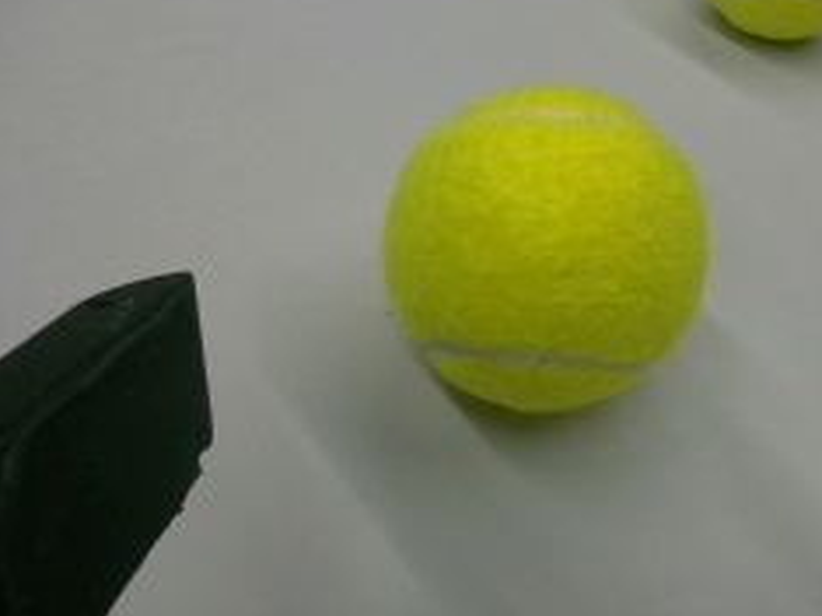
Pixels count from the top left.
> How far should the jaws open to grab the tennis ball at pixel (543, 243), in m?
0.059 meters wide.
